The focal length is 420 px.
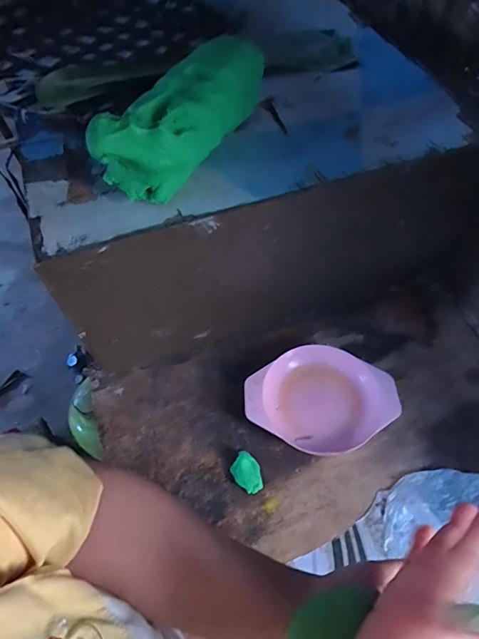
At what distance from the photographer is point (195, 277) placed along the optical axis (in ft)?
1.554

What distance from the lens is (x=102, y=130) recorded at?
0.353 metres

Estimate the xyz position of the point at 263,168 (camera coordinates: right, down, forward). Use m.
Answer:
(0.026, -0.162, 0.451)

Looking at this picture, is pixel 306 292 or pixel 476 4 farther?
pixel 476 4

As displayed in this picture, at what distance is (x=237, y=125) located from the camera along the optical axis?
1.535ft

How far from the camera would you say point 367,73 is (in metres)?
0.551

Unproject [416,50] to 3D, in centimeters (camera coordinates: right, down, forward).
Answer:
(34.3, -52.2, 81.3)

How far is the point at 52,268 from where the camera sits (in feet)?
1.284

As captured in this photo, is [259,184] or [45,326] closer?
[259,184]

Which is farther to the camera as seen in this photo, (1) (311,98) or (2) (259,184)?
(1) (311,98)

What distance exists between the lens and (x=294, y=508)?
487mm

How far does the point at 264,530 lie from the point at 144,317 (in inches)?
11.08

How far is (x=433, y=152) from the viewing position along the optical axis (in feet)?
1.490

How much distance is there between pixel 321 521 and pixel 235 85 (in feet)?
1.570

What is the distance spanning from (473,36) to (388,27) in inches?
10.46

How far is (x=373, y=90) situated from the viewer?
0.528m

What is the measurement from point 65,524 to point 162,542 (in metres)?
0.067

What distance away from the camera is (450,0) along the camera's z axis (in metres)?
0.691

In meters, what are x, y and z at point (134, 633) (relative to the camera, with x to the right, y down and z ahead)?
(-0.061, 0.183, 0.244)

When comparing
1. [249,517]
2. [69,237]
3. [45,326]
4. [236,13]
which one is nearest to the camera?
[69,237]

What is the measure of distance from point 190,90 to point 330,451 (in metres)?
0.427

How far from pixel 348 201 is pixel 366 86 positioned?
18.2 centimetres

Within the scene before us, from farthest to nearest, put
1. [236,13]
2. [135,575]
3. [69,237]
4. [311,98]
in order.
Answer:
[236,13], [311,98], [69,237], [135,575]
